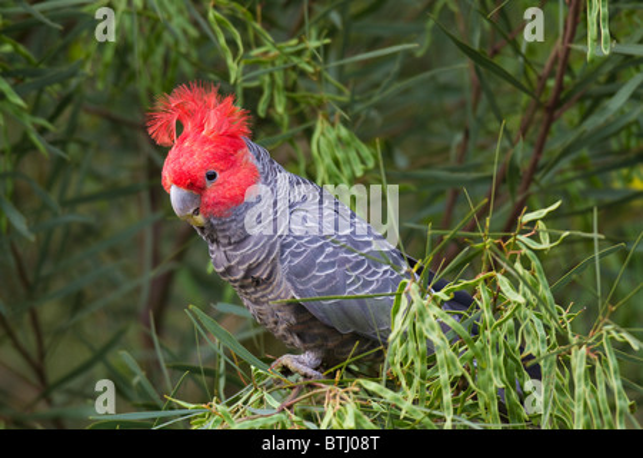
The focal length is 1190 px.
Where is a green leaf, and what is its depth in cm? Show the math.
Pixel: (486, 62)
Endpoints: (433, 19), (535, 98)
Size in the image = √((535 − 433)² + (98 − 19)²) = 129 px
Real size ≈ 9.9 cm
Depth = focal length × real size / size in the image = 1190 × 9.9 / 129 = 91.3 cm
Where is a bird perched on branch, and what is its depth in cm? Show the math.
Pixel: (279, 235)
Endpoints: (156, 103), (382, 347)
Size in the image = √((382 − 156)² + (347 − 103)²) = 333 px
Real size ≈ 24.1 cm
Depth = focal length × real size / size in the image = 1190 × 24.1 / 333 = 86.1 cm
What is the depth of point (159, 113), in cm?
86.0
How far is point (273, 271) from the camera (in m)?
0.867
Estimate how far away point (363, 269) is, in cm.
87.5
